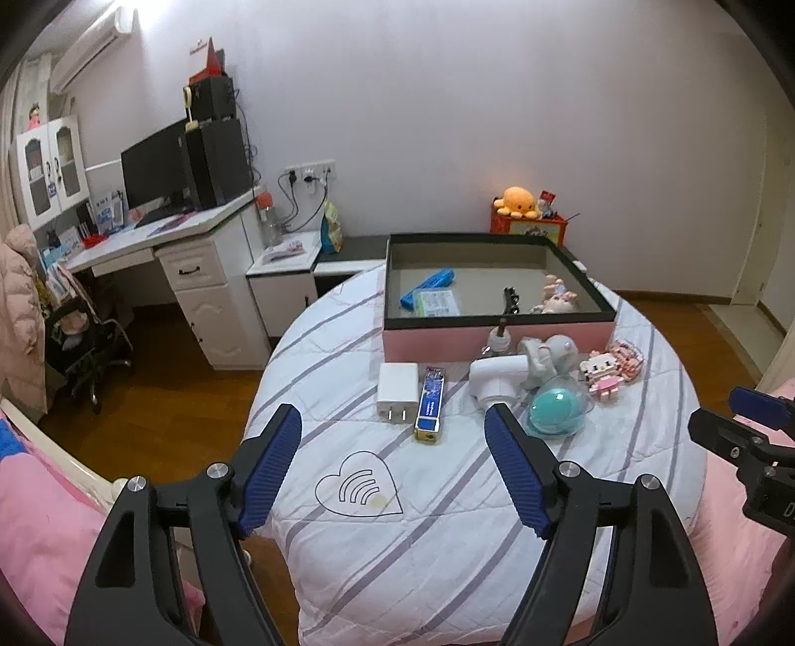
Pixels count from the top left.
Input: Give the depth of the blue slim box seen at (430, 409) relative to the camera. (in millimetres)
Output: Approximately 268 mm.
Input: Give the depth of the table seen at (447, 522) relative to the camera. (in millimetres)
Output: Approximately 192 mm.
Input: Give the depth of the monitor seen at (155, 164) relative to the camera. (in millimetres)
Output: Approximately 1014 mm.
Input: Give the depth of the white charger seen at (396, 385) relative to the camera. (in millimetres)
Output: Approximately 284 mm.
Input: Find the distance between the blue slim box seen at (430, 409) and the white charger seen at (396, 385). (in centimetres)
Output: Approximately 3.9 cm.
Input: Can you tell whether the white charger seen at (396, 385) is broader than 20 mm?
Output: Yes.
